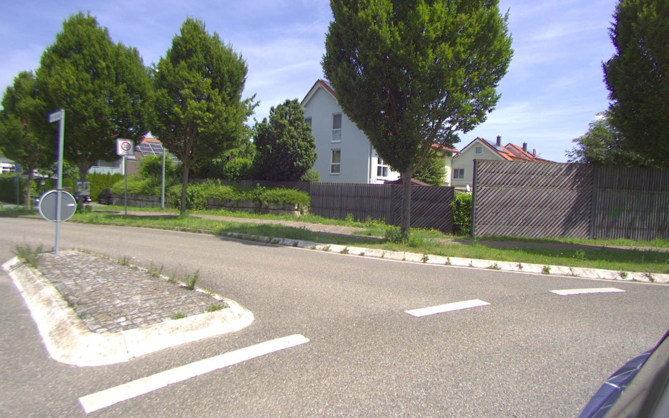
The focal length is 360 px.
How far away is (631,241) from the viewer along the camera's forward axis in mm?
13562

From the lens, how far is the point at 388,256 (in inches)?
350

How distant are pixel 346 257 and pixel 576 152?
1188 cm

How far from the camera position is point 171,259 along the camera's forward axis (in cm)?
760

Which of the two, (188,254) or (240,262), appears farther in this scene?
(188,254)

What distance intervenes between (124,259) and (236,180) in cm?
1570

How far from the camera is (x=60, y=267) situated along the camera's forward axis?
5.71 m

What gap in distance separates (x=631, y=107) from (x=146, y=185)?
2574cm

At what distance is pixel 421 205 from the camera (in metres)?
17.9

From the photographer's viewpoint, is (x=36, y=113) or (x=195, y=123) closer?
(x=195, y=123)

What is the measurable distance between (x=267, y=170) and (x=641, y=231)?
17871mm

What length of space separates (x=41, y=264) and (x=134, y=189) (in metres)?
21.9

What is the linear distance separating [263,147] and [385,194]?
7.44m

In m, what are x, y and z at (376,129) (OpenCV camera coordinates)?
(1.15, -2.08, 9.84)

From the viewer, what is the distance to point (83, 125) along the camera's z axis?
54.7ft

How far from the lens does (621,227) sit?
47.9ft

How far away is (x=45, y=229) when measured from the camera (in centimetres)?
1231

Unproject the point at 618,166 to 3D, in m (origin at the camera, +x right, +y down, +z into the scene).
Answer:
(11.10, -1.61, 14.38)

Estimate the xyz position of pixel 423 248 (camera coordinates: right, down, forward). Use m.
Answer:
(2.26, 0.95, 9.21)

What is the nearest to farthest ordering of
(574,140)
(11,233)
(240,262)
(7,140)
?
(240,262)
(11,233)
(574,140)
(7,140)

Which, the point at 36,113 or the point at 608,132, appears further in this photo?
the point at 36,113

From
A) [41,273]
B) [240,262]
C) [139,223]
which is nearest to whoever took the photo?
[41,273]

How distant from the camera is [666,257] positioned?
9416 mm
